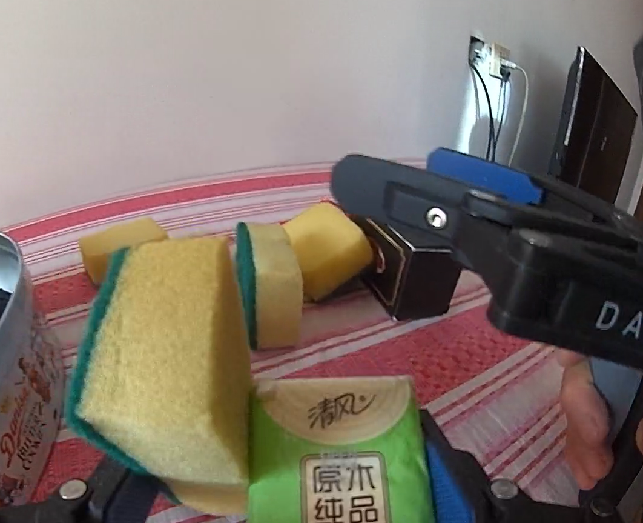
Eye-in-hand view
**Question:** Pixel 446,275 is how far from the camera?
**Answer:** 0.242 metres.

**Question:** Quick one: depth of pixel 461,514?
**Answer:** 0.064 metres.

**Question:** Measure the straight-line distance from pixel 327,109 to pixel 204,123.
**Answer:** 0.211 metres.

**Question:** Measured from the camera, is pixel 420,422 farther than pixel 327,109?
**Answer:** No.

